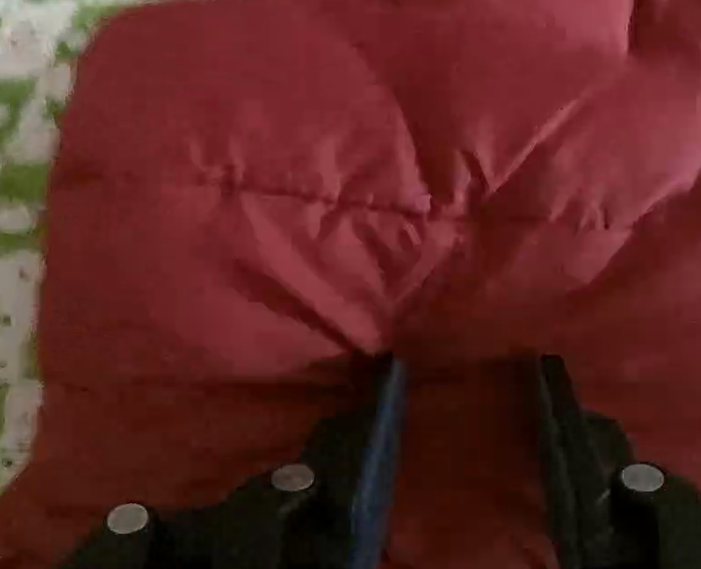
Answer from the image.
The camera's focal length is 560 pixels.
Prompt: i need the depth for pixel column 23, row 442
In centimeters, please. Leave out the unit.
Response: 15.4

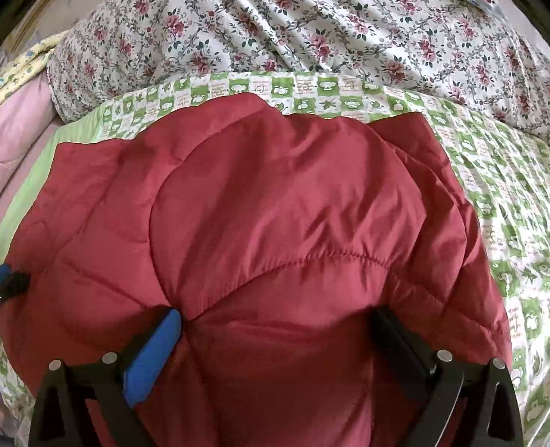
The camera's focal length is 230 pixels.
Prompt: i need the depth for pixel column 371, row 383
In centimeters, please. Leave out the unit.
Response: 7.4

